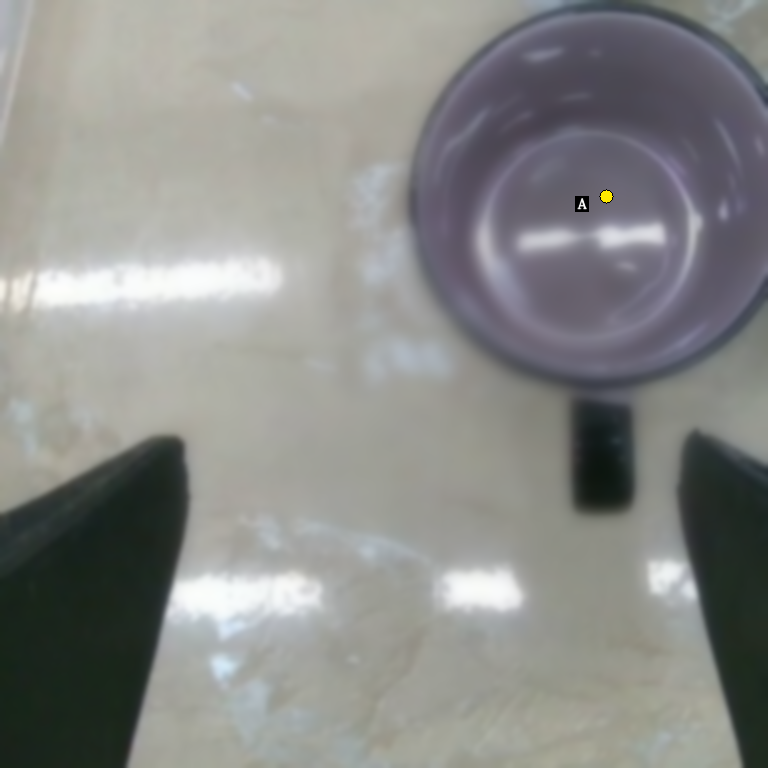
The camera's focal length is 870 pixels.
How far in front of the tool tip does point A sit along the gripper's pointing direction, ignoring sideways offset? 133 mm
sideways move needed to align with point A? 55 mm to the right
